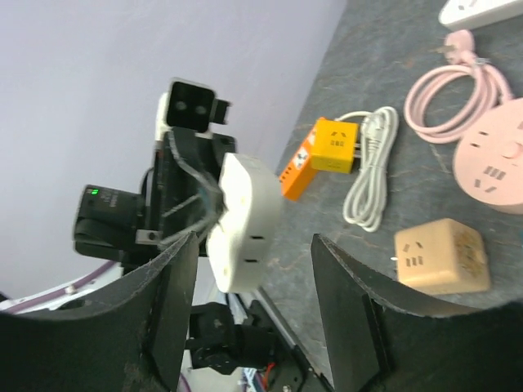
<question>How much space is there between your fingertips and the round pink power strip at (498, 159)? Tell me briefly.</question>
<answer>Approximately 10.2 inches.</answer>
